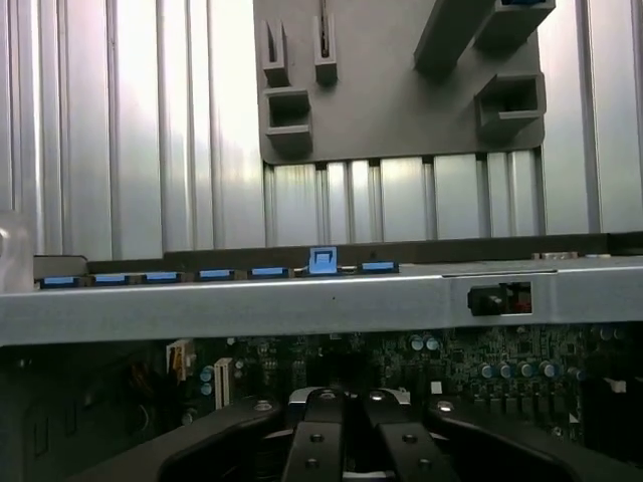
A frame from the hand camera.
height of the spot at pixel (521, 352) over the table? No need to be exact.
18 mm
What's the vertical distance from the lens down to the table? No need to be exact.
292 mm
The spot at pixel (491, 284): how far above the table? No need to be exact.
165 mm
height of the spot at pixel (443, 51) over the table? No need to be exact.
24 mm
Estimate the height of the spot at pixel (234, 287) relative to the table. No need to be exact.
167 mm
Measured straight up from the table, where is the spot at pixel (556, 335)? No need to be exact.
18 mm
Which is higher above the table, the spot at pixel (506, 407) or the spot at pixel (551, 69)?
The spot at pixel (506, 407)
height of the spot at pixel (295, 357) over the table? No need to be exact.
17 mm
